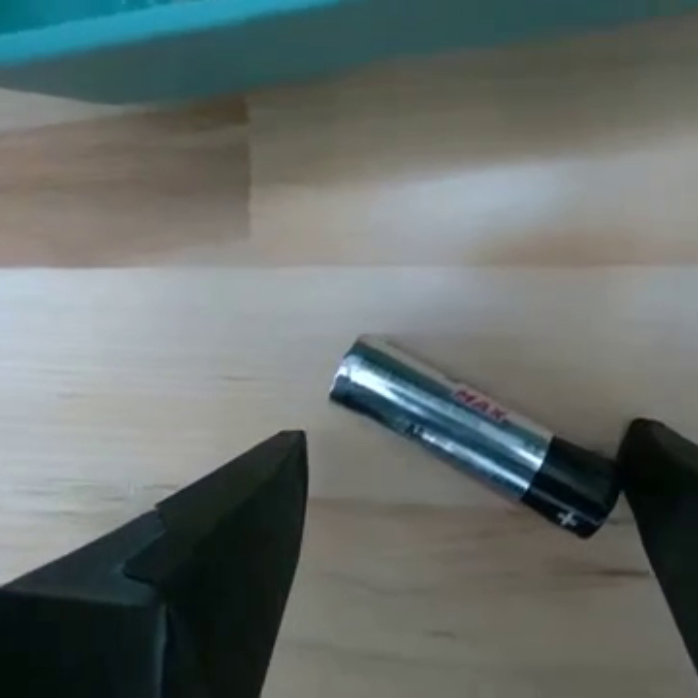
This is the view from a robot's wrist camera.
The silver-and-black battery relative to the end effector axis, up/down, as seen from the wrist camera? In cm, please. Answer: Up: 0.8cm
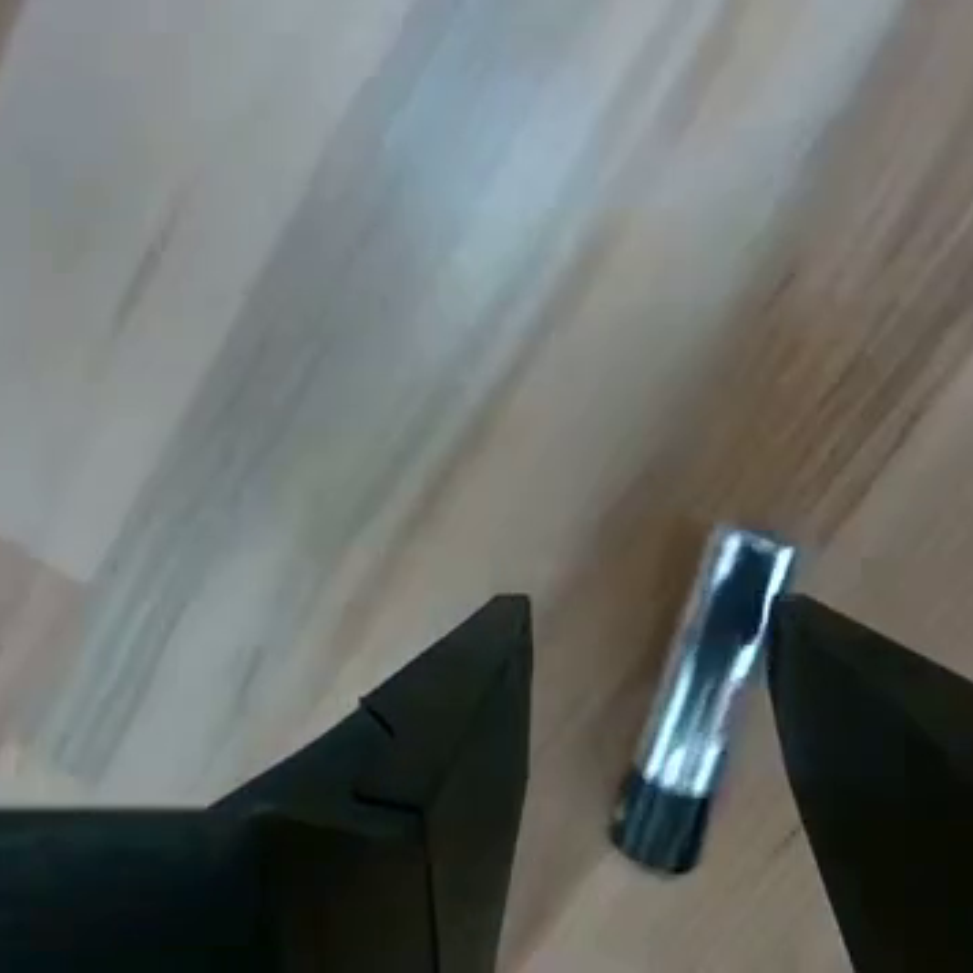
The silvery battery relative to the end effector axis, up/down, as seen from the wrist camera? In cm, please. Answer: Down: 1.3cm
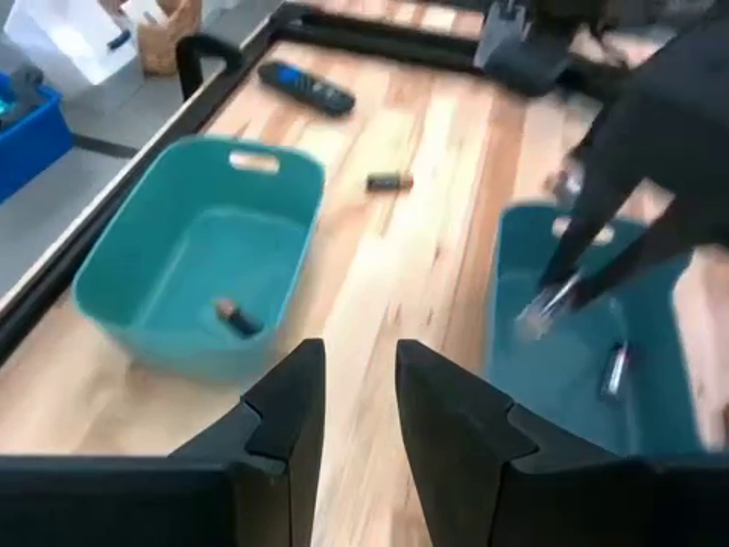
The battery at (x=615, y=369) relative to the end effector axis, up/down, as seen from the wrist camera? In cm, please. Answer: Down: 14.3cm
